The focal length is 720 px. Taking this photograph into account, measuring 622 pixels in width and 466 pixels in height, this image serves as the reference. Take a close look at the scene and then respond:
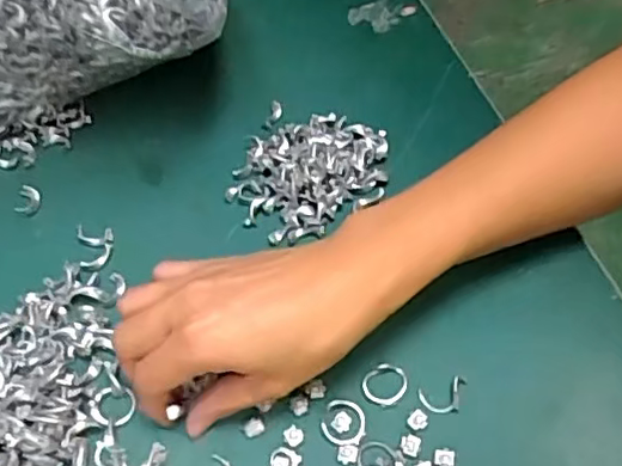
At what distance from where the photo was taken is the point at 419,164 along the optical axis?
41.9cm

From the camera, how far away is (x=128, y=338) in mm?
332

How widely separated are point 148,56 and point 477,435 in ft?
0.874

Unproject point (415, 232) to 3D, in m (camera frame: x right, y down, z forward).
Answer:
(0.047, 0.000, 0.322)

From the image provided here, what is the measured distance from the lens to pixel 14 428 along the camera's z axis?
0.348 meters

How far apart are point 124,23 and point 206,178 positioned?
0.098 metres

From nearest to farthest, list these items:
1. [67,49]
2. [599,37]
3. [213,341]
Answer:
[213,341] → [67,49] → [599,37]

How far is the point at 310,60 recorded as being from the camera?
477 millimetres

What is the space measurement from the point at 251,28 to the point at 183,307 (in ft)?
0.857

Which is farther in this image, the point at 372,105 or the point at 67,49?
the point at 372,105

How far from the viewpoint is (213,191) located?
428 mm

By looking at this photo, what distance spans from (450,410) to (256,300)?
0.111 meters

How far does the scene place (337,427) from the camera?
1.133 feet

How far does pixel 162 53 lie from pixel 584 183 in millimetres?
237

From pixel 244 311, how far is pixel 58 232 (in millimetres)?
174

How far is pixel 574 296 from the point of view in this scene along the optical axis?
0.370 metres

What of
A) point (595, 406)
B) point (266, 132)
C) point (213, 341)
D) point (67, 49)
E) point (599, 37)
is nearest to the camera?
point (213, 341)

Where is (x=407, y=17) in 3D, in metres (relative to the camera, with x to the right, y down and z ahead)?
(0.066, -0.147, 0.483)

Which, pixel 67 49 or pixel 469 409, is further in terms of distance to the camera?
pixel 67 49

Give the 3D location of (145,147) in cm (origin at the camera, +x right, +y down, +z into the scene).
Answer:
(-10.3, -5.4, 45.6)

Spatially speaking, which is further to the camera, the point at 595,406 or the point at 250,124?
the point at 250,124

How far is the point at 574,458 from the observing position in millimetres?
327

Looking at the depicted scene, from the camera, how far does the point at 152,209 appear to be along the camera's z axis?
434 millimetres
